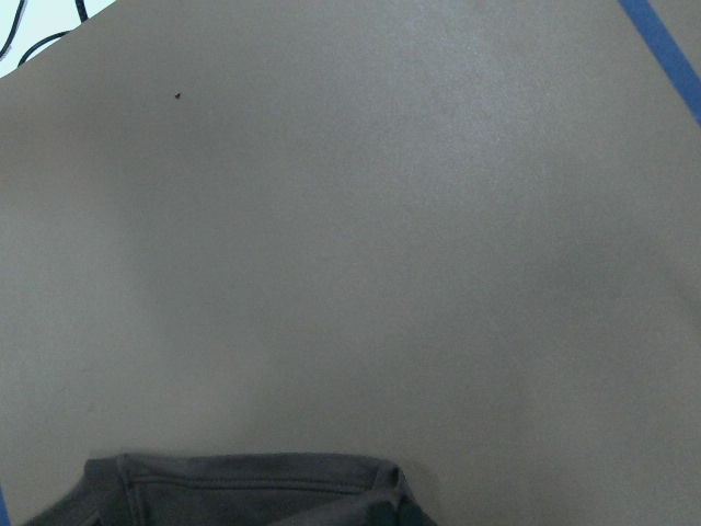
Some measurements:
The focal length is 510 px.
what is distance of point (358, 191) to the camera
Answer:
24.6 centimetres.
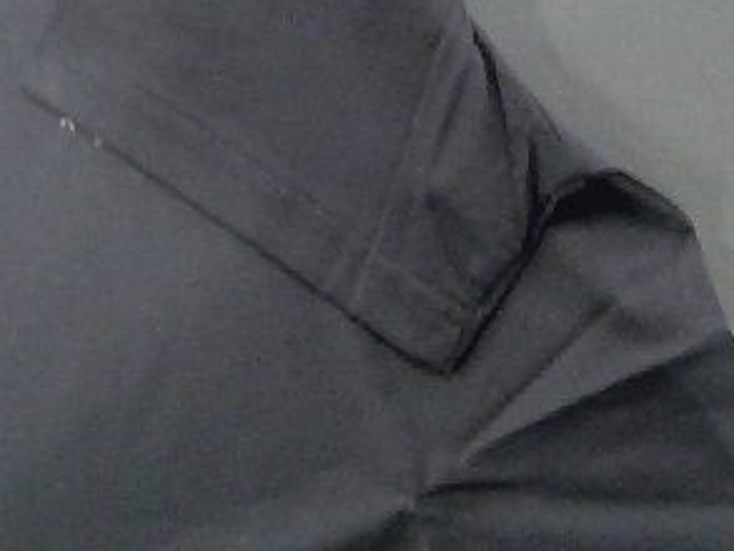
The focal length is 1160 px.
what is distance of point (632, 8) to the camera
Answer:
32.0 centimetres.
